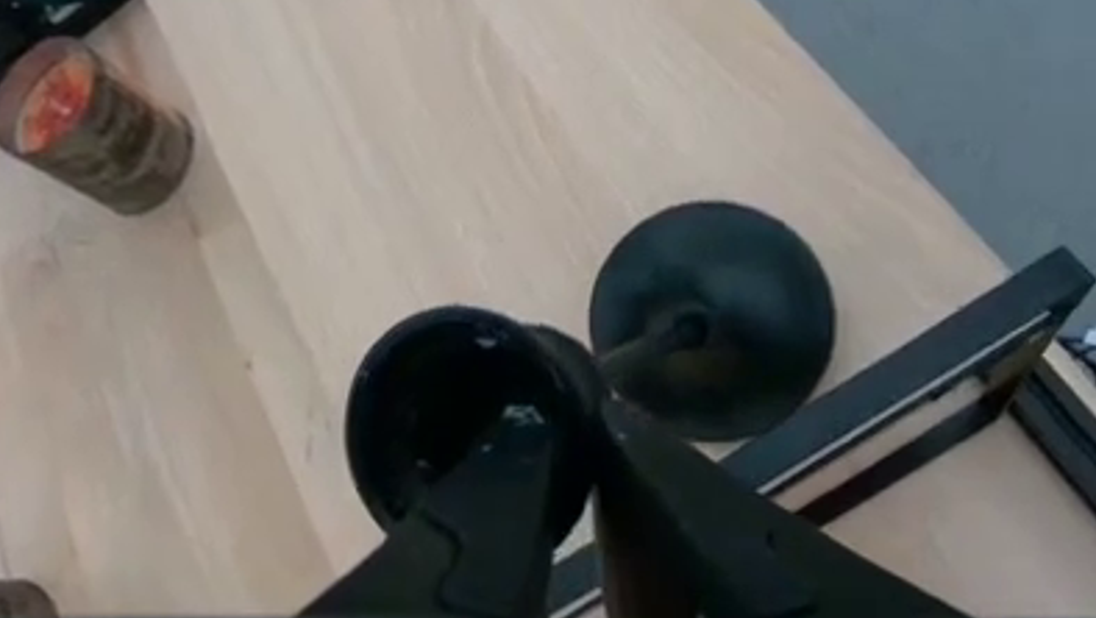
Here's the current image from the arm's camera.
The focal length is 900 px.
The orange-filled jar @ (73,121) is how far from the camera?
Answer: Approx. 49.6 centimetres
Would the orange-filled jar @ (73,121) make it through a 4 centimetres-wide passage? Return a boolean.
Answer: False
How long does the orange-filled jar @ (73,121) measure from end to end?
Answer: Approx. 11.6 centimetres
